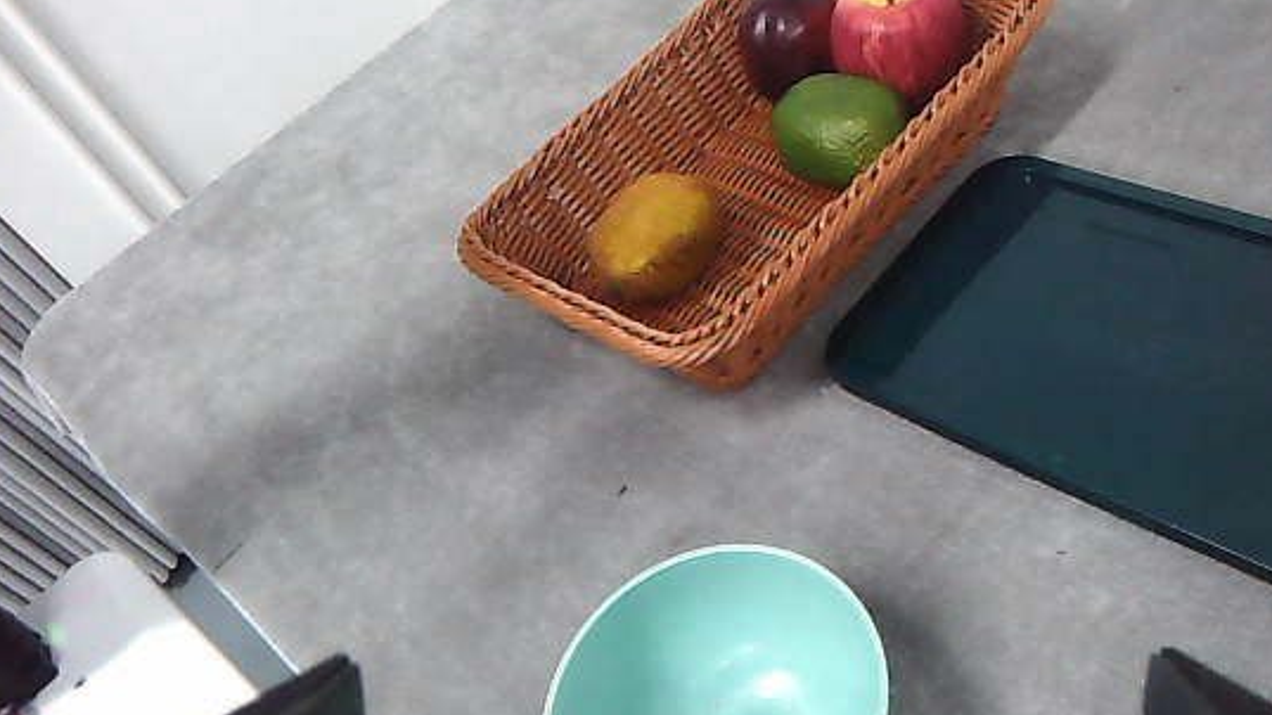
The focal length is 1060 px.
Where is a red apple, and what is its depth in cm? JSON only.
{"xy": [898, 20], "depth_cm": 52.8}
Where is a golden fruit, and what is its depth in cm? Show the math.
Location: (654, 233)
Edge pixels: (609, 283), (708, 184)
Apparent size = √((708 - 609)² + (283 - 184)²) = 140 px
Physical size ≈ 7.0 cm
Depth = focal length · physical size / apparent size = 1060 · 7.0 / 140 = 53.0 cm
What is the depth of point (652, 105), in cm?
59.3
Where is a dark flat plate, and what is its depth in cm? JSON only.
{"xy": [1185, 375], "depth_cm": 44.0}
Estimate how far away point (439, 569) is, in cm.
49.3
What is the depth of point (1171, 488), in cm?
41.0
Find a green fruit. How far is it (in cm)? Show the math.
Location: (834, 121)
Edge pixels: (787, 169), (876, 80)
Apparent size = √((876 - 787)² + (169 - 80)²) = 126 px
Physical size ≈ 6.2 cm
Depth = focal length · physical size / apparent size = 1060 · 6.2 / 126 = 52.2 cm
